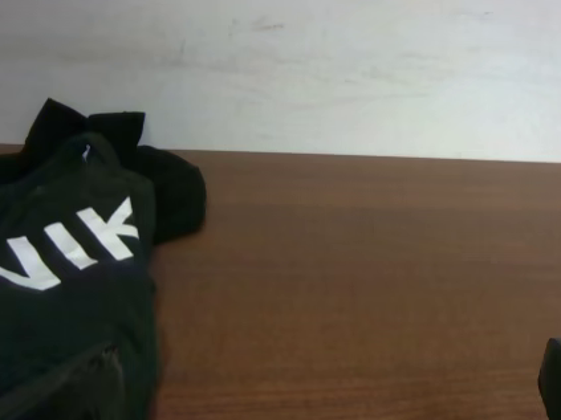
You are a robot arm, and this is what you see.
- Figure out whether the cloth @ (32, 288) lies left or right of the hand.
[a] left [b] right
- a
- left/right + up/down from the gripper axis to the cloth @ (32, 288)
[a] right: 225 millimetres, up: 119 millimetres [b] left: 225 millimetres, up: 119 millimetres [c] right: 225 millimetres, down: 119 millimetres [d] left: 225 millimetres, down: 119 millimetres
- d
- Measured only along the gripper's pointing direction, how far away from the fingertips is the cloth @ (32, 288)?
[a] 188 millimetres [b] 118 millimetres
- a
